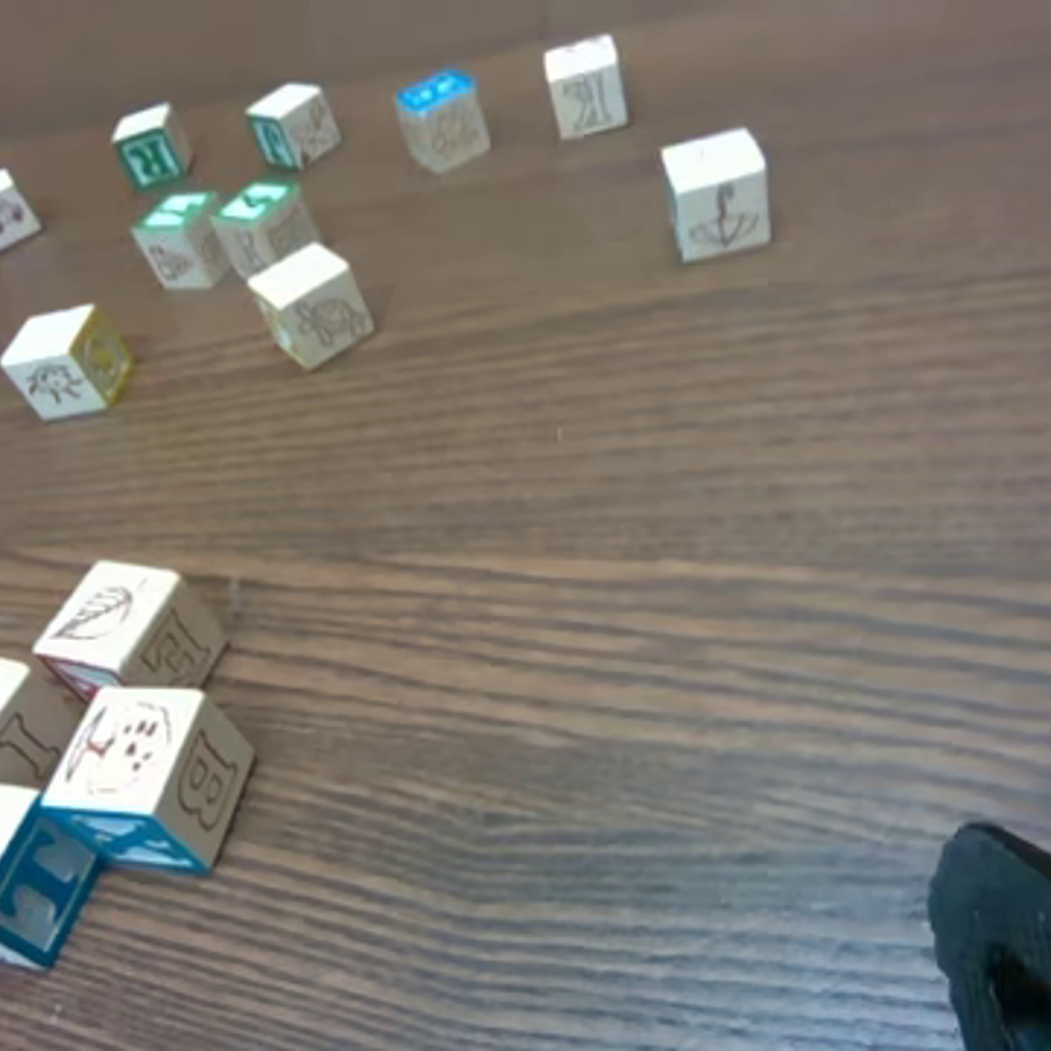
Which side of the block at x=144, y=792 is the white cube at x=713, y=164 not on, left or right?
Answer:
left
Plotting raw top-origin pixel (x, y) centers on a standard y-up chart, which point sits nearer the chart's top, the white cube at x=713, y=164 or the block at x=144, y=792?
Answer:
the block
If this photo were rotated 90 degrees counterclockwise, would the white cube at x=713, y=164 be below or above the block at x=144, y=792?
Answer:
above
